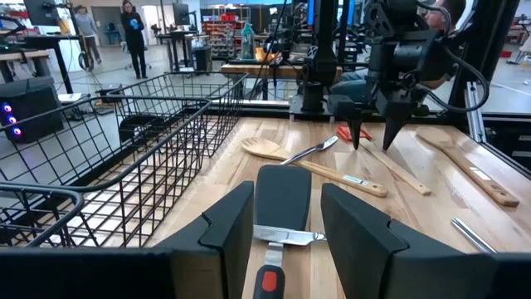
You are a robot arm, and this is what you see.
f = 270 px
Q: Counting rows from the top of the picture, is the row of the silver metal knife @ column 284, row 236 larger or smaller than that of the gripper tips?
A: larger
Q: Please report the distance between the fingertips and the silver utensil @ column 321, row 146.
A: 15.6 inches
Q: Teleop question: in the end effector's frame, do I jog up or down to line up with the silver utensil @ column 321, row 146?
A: down
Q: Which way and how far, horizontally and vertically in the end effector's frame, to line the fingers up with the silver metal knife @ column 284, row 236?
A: 0.3 inches to the right; 5.1 inches down
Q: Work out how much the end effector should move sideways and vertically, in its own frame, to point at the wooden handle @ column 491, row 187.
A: 12.3 inches to the right; 4.9 inches down
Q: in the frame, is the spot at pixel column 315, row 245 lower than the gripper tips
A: yes
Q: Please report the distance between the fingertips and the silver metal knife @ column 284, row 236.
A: 7.7 inches
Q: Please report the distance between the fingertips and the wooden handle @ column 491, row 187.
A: 16.4 inches
